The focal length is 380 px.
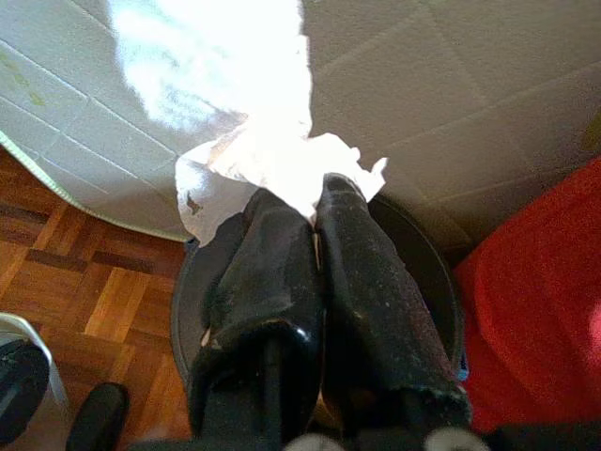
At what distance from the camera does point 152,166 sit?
49.8cm

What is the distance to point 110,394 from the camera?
24.86 inches

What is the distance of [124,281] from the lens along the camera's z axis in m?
0.724

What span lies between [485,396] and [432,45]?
0.339 metres

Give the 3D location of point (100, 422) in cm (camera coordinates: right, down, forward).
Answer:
(-31.6, 32.0, 60.5)

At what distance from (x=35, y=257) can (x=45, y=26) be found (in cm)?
56.7

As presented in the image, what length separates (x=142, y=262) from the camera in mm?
741

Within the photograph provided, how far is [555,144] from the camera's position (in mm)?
313

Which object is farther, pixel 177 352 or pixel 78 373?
pixel 78 373

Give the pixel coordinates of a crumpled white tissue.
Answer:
(254,164)

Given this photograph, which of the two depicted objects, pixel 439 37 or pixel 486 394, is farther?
pixel 486 394

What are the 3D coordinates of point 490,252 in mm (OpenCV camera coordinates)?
(186, 29, 362)

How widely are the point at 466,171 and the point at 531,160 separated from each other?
0.182ft

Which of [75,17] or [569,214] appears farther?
[75,17]

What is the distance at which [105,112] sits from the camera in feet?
1.365

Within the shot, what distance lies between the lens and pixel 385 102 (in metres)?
0.317

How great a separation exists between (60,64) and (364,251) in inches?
16.54

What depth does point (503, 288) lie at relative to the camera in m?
0.330
